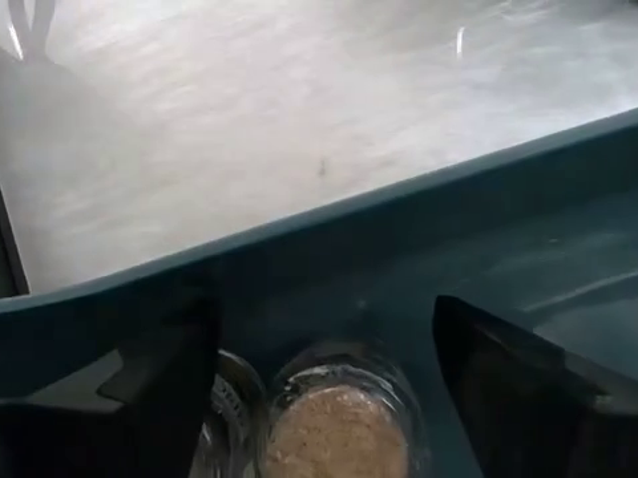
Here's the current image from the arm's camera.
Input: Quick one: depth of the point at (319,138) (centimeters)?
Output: The depth is 16.2 cm.
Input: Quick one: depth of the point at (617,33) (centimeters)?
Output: The depth is 15.3 cm.
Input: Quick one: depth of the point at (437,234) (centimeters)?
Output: The depth is 15.0 cm.
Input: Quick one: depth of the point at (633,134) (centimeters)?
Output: The depth is 14.6 cm.
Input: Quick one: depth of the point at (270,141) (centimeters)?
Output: The depth is 16.5 cm.
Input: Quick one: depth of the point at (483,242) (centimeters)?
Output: The depth is 14.8 cm.
